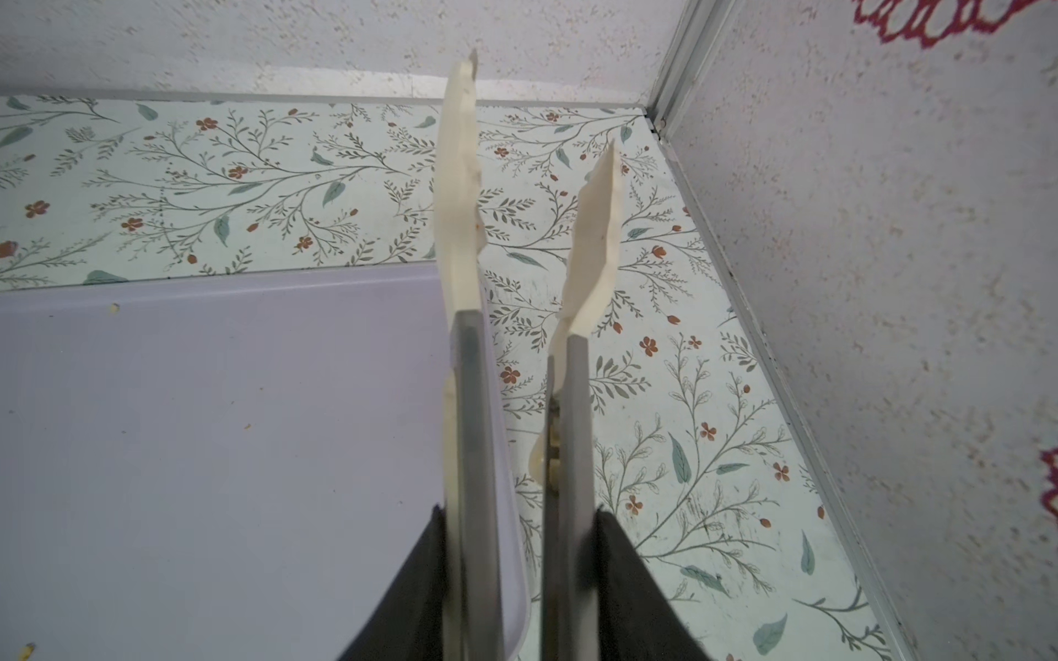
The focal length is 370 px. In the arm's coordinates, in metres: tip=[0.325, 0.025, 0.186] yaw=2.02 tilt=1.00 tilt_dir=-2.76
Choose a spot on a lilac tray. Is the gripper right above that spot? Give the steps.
Lilac tray: at (222, 489)
Where the gripper would land: (494, 546)
Error right in the picture ≈ -0.173 m
Error up in the picture ≈ 0.030 m
Picture right, in the arm's axes = (cos(yaw), sin(yaw)) = (cos(2.02), sin(2.02)) = (-0.434, 0.901)
Picture up, in the arm's axes = (-sin(yaw), cos(yaw)) = (-0.901, -0.434)
Move = error right · picture right + error up · picture up = -0.173 · (-0.434, 0.901) + 0.030 · (-0.901, -0.434) = (0.048, -0.169) m
Goal = tip + move = (0.325, 0.025) + (0.048, -0.169) = (0.373, -0.144) m
Distance to move = √(0.048² + (-0.169)²) = 0.176 m
Lined up (within 0.02 m)? 0.176 ≥ 0.02, so no
